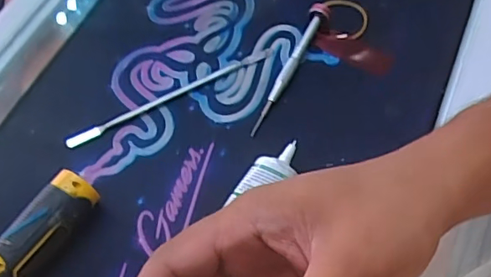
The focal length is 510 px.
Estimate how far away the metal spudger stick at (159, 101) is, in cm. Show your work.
Endpoints: (66, 145), (272, 52)
Real size ~ 16.6 cm
Size in pixels = sqrt((272 - 66)**2 + (145 - 52)**2) = 226 px
Depth = focal length * real size / size in pixels = 510 * 16.6 / 226 = 37.5 cm
